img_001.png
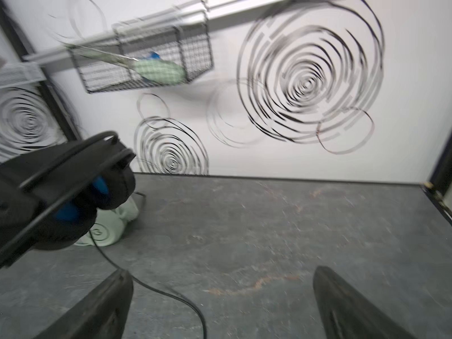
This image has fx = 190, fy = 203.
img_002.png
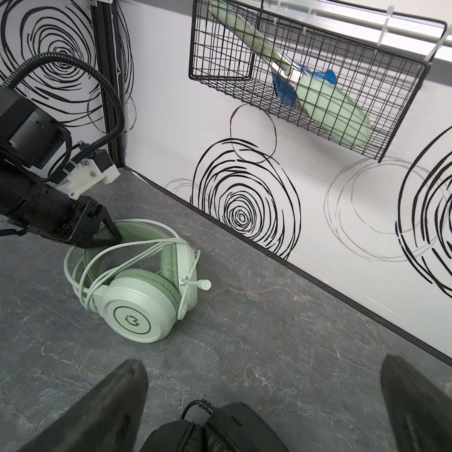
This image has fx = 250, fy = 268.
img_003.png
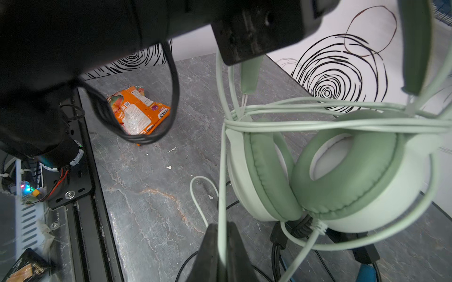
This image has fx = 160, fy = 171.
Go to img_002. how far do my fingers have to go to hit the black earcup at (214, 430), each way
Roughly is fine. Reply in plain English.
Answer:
That's 0.04 meters to the left, 0.18 meters down and 0.07 meters forward.
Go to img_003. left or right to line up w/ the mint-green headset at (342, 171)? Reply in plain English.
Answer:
My answer: right.
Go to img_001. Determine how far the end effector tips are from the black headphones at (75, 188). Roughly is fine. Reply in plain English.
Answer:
I'd put it at 0.15 meters.
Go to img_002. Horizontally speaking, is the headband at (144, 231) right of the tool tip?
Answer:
No
